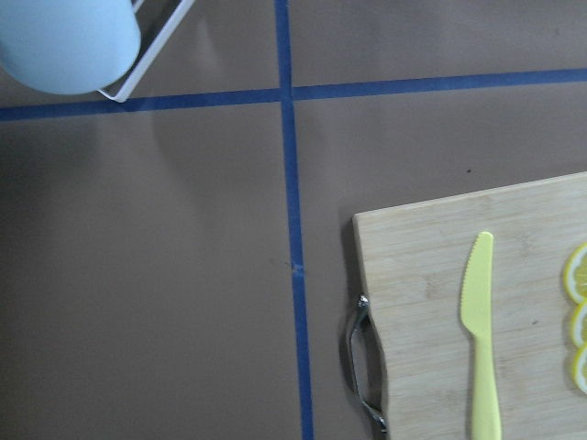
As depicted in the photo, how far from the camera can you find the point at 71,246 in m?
0.333

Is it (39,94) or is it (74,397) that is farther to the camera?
(74,397)

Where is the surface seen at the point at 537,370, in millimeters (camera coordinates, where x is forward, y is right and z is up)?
(338, 194, -118)

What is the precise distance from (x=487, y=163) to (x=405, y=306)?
0.420ft

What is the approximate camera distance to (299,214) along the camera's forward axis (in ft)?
1.095

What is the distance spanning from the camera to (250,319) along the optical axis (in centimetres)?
34.1

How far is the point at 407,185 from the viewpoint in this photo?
1.090 feet

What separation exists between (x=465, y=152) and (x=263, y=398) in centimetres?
25.3

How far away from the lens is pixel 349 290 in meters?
0.340

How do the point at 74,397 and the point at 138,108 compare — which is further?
the point at 74,397

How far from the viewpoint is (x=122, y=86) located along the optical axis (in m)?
0.315

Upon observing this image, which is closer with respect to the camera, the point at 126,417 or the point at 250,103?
the point at 250,103

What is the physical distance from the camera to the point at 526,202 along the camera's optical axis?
32.4 cm

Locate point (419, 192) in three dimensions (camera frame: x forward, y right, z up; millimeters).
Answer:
(333, 98, 24)

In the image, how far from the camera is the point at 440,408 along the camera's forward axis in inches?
13.40

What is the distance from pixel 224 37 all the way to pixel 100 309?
232 millimetres

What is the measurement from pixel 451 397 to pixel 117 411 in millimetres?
270

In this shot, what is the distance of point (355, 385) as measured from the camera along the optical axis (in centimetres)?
34.8

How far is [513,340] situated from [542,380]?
4.3 centimetres

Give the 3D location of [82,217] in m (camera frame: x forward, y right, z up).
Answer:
(0.331, -0.165, 0.004)

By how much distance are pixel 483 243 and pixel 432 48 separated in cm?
15.3
